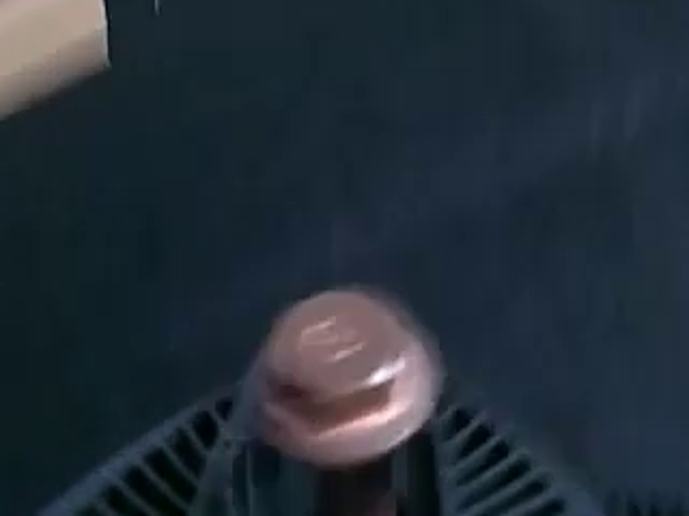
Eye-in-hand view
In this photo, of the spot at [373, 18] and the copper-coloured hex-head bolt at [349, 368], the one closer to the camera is the copper-coloured hex-head bolt at [349, 368].
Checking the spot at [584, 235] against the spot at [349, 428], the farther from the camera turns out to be the spot at [584, 235].
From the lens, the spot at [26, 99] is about 29.4 cm away.
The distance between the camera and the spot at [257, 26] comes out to 32.2 cm.
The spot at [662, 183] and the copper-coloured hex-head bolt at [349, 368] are 23.2 cm apart.
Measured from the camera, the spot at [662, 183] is 31.5 cm away.
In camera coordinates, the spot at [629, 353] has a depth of 28.7 cm.
